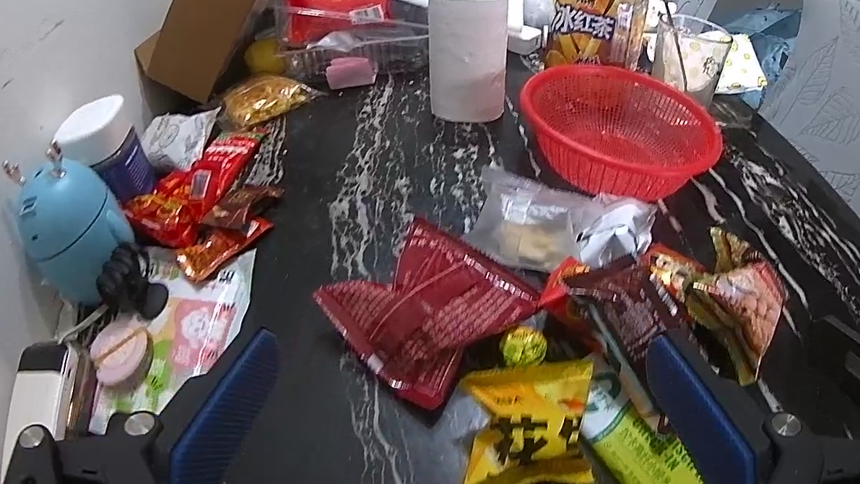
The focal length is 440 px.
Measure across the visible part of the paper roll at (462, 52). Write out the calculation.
Real size ≈ 7.3 cm
Opposite edges: (429, 51), (506, 54)
Apparent size = √((506 − 429)² + (54 − 51)²) = 77 px
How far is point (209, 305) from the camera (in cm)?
26.2
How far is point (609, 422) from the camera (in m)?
0.207
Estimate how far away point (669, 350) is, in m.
0.095
